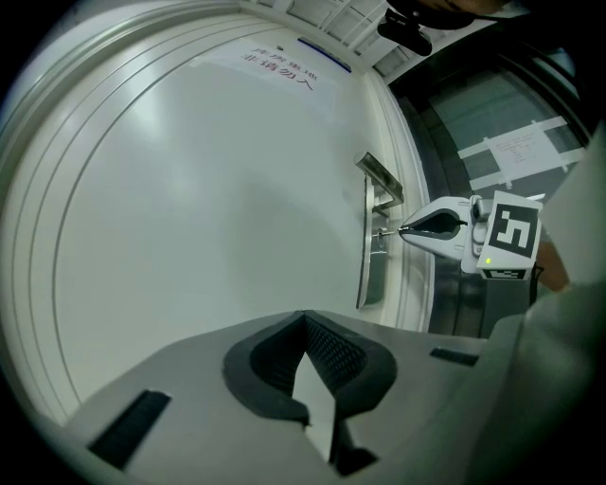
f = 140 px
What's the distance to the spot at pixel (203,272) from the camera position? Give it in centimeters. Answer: ~12.4 centimeters
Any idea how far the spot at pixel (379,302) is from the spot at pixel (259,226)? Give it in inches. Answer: ~9.8 inches
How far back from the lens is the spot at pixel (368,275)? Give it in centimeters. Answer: ~22.6 centimeters
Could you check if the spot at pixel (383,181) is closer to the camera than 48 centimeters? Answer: yes
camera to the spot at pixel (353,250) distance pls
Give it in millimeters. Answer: ~227 millimeters
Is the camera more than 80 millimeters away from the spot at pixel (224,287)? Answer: yes
